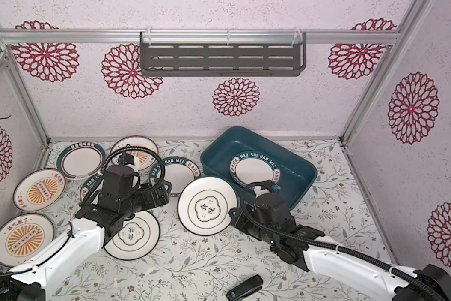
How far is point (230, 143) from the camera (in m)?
1.214
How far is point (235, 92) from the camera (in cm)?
114.8
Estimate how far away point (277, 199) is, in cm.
67.1
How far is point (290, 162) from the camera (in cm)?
111.8
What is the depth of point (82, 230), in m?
0.578
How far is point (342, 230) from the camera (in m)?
0.993
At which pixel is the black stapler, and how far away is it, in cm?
(257, 281), 84.9 cm
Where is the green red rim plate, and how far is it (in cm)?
(77, 161), 117.0 cm
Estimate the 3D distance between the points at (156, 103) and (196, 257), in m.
0.568
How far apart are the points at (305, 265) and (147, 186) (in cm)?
38.4
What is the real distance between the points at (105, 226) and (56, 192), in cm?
54.2
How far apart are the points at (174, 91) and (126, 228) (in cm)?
50.5
